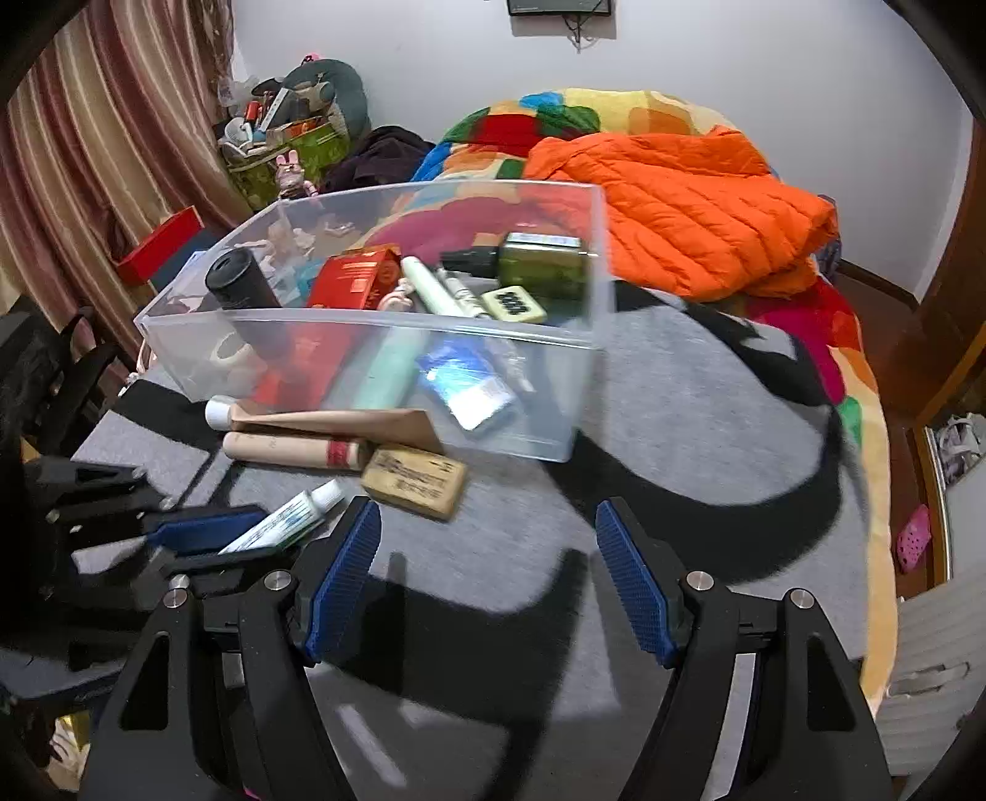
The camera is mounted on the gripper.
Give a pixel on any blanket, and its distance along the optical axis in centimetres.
(678, 432), 16.6cm
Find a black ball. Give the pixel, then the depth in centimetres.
There isn't a black ball in this view.
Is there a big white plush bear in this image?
Nope
